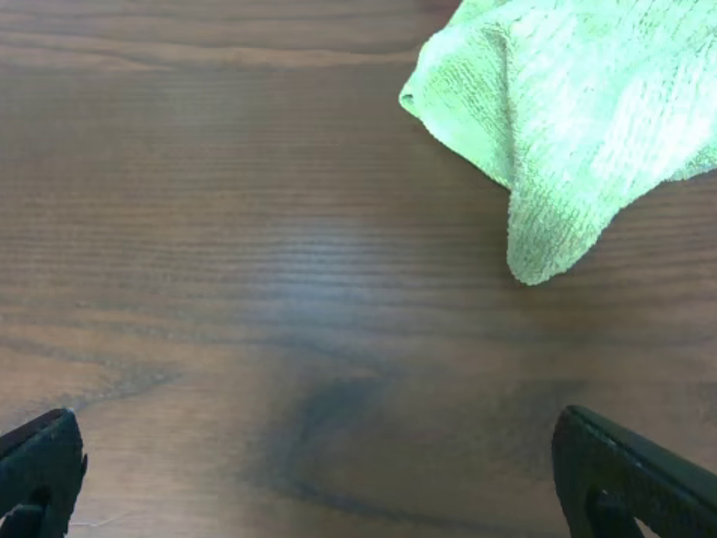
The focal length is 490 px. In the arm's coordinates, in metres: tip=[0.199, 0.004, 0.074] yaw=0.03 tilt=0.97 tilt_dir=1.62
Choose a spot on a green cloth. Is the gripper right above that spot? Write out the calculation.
Green cloth: at (600, 98)
Spot straight below the gripper: (315, 498)
Gap right in the picture ≈ 0.112 m
Gap up in the picture ≈ 0.138 m
Picture right, in the arm's axes = (cos(yaw), sin(yaw)) = (cos(0.03), sin(0.03)) = (1.000, 0.030)
Picture up, in the arm's axes = (-sin(yaw), cos(yaw)) = (-0.030, 1.000)
Move = gap right * picture right + gap up * picture up = 0.112 * (1.000, 0.030) + 0.138 * (-0.030, 1.000) = (0.108, 0.141) m
Goal = tip + move = (0.199, 0.004) + (0.108, 0.141) = (0.307, 0.145) m
Length of the move = sqrt(0.108^2 + 0.141^2) = 0.178 m
Lined up (within 0.02 m)? 0.178 >= 0.02, so no
